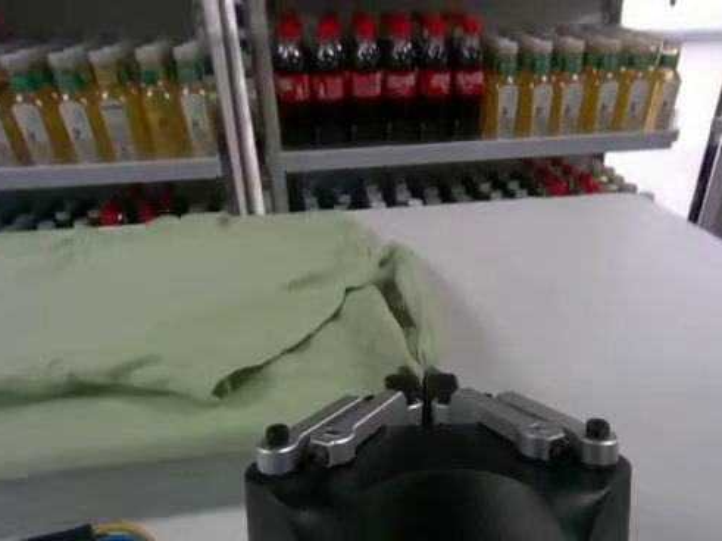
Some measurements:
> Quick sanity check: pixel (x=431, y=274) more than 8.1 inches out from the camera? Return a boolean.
true
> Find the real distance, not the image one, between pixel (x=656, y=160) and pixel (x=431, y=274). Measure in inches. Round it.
It comes to 64 inches.
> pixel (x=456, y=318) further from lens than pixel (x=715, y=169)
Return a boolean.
false
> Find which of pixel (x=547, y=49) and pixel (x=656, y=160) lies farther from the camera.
Pixel (x=656, y=160), I'd say.
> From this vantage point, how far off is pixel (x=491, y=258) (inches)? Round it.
Depth: 16 inches.
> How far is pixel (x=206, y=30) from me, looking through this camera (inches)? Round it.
Somewhere near 32 inches.
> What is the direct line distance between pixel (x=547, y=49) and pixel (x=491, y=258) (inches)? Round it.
Around 29 inches, point to point.
